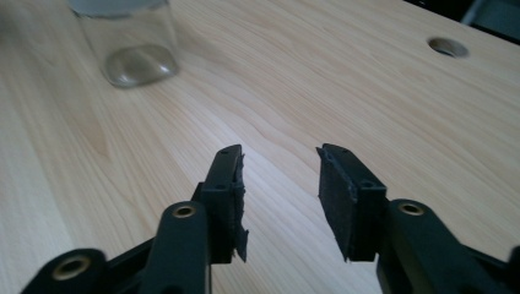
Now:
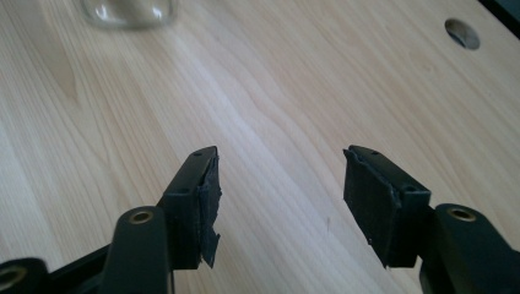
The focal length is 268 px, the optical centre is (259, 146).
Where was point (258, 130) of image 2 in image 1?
[268, 156]
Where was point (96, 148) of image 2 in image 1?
[123, 192]
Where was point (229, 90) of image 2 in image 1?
[237, 127]
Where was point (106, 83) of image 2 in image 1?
[130, 139]
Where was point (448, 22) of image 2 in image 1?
[431, 41]
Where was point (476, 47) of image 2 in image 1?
[465, 54]
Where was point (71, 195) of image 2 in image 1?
[103, 234]
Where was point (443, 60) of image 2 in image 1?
[435, 70]
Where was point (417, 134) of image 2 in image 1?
[429, 135]
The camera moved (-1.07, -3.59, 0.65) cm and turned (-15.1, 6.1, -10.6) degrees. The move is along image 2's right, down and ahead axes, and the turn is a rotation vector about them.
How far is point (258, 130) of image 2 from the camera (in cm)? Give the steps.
Same point in image 1: (268, 156)
Lens distortion: small
Corrected for the turn = (268, 156) rotated by (15.1, -6.1, 10.6) degrees = (244, 83)
Disparity in y = 83 − 130 = -47 px
Pixels from centre = 83 − 146 = -63 px
Depth = (focal length × move down − pixels from centre × move ahead) ÷ disparity = (268 × (-3.59) − (-63) × 0.65) ÷ (-47) = (-962.12 − (-40.95)) ÷ (-47) = -921.17 ÷ (-47) = 19.6 cm
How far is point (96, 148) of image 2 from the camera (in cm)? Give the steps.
Same point in image 1: (123, 192)
Lens distortion: small
Corrected for the turn = (123, 192) rotated by (15.1, -6.1, 10.6) degrees = (85, 92)
Disparity in y = 92 − 148 = -56 px
Pixels from centre = 92 − 146 = -54 px
Depth = (focal length × move down − pixels from centre × move ahead) ÷ disparity = (268 × (-3.59) − (-54) × 0.65) ÷ (-56) = (-962.12 − (-35.1)) ÷ (-56) = -927.02 ÷ (-56) = 16.6 cm
